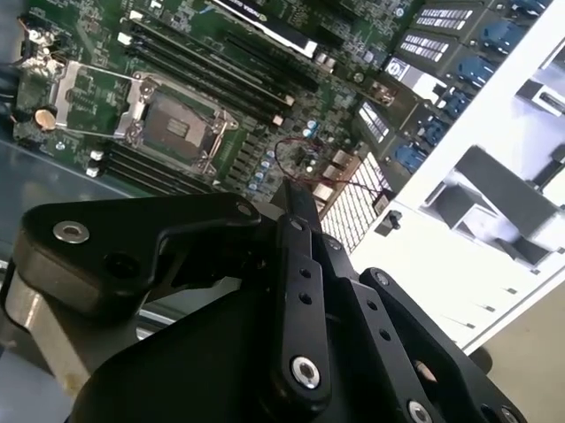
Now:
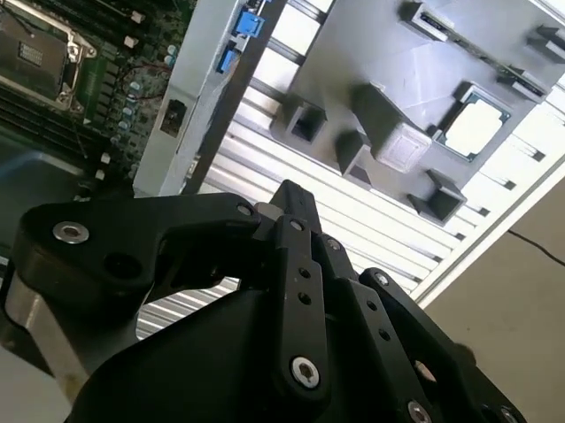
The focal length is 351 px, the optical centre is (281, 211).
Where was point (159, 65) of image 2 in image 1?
[294, 135]
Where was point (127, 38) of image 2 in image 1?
[277, 117]
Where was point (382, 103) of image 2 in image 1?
[508, 177]
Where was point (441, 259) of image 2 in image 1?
[516, 292]
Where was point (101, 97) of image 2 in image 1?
[235, 163]
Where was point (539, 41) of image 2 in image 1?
out of view
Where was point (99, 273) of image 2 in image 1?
on the gripper
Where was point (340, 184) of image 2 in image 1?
[435, 229]
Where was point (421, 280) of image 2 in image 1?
[494, 309]
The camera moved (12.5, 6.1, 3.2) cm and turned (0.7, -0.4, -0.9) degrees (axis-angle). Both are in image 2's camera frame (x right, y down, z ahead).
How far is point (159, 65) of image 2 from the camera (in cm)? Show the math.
In image 1: (294, 135)
Lens distortion: small
Without the rotation = (294, 135) rotated by (-0.7, 0.4, 0.9) degrees = (298, 140)
Parallax in x = 298 - 159 = 139 px
Pixels from centre = 298 - 281 = 17 px
Depth = (focal length * move right - pixels from centre * move ahead) / parallax = (351 * 12.5 - 17 * 3.2) / 139 = (4387.5 - 54.4) / 139 = 4333.1 / 139 = 31.2 cm
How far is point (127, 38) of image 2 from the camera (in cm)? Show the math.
In image 1: (277, 117)
Lens distortion: small
Without the rotation = (277, 117) rotated by (-0.7, 0.4, 0.9) degrees = (281, 122)
Parallax in x = 281 - 127 = 154 px
Pixels from centre = 281 - 281 = 0 px
Depth = (focal length * move right - pixels from centre * move ahead) / parallax = (351 * 12.5 - 0 * 3.2) / 154 = (4387.5 - 0) / 154 = 4387.5 / 154 = 28.5 cm
